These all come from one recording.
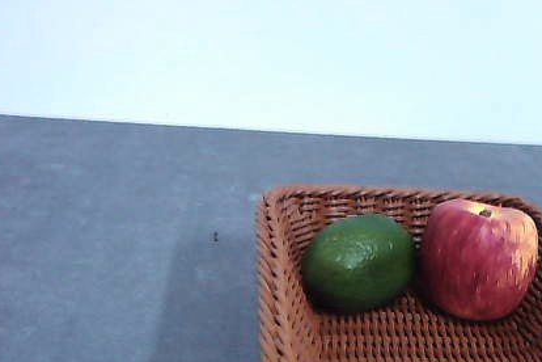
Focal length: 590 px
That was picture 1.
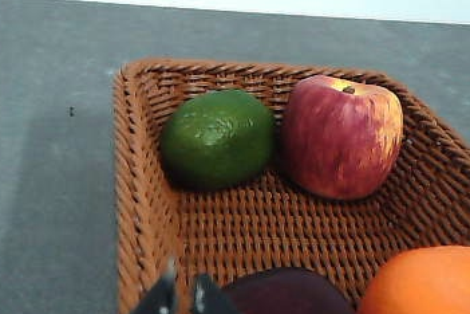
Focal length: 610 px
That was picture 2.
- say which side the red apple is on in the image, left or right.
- right
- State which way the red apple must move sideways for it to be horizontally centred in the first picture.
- left
